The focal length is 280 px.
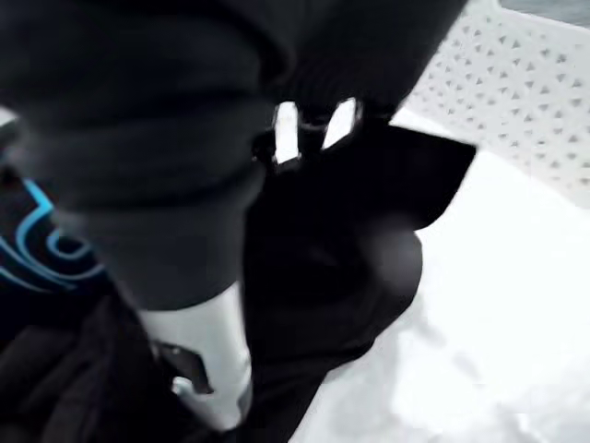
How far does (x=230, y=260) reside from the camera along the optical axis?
6.1 cm

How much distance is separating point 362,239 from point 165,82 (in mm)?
123

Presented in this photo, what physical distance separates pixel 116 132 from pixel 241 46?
0.023m

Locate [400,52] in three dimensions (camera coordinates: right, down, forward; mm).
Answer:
(29, -46, 69)

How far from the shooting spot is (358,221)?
0.441 feet

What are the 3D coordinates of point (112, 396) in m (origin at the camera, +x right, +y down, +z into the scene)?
(-0.072, 0.067, 0.113)

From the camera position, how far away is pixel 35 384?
139mm

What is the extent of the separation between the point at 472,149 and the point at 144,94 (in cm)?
11.6

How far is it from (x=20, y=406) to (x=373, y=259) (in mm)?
196

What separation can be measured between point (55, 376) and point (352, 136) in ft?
0.611

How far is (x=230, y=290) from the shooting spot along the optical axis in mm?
65

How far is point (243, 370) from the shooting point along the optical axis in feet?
0.262

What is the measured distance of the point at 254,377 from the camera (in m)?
0.148

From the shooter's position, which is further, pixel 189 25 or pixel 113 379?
pixel 113 379

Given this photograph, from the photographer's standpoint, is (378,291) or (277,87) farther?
(378,291)

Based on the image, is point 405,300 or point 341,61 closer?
point 341,61

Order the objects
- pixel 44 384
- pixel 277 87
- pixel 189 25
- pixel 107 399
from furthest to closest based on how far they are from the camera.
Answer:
pixel 44 384, pixel 107 399, pixel 277 87, pixel 189 25

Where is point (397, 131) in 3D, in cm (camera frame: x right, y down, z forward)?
(4.5, -4.1, 11.2)

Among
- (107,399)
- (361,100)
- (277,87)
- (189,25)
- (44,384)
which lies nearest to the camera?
(189,25)

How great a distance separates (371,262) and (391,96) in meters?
0.094

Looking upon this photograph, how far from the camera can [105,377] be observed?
0.388 feet

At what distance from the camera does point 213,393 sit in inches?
2.98

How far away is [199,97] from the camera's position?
4.2 cm
